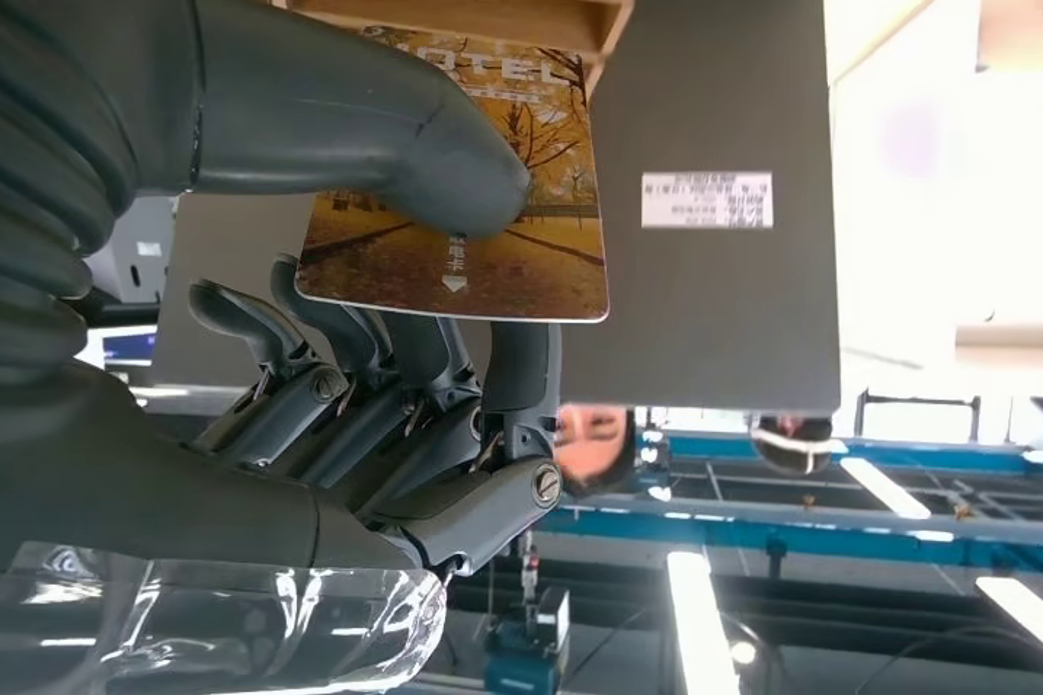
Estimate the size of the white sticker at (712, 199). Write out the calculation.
Actual span ~ 6.4 cm
Edges: (642, 199), (771, 199)
Apparent span = 771 - 642 = 129 px
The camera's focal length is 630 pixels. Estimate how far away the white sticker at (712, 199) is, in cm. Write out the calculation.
Depth = focal length * actual span / apparent span = 630 * 6.4 / 129 = 31.3 cm
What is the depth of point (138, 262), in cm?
140.3
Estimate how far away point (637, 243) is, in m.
0.319
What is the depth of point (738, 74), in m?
0.329
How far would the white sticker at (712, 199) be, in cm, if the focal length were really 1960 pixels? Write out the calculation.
Depth = focal length * actual span / apparent span = 1960 * 6.4 / 129 = 97.2 cm
